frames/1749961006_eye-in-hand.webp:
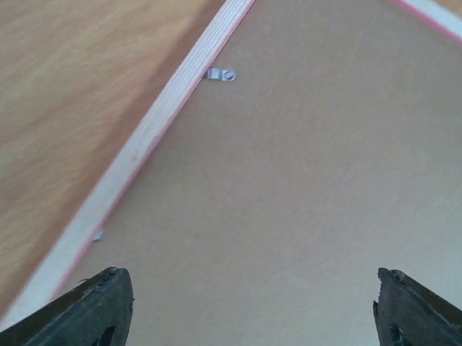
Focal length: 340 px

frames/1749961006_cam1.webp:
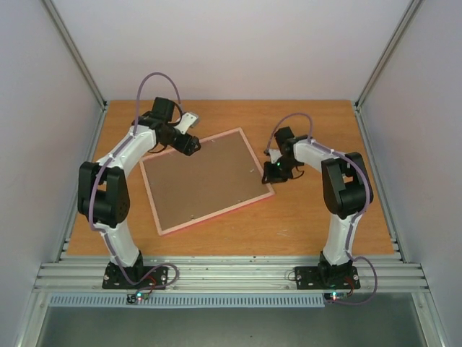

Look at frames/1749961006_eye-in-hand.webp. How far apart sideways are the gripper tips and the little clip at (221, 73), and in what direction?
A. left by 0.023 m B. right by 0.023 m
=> A.
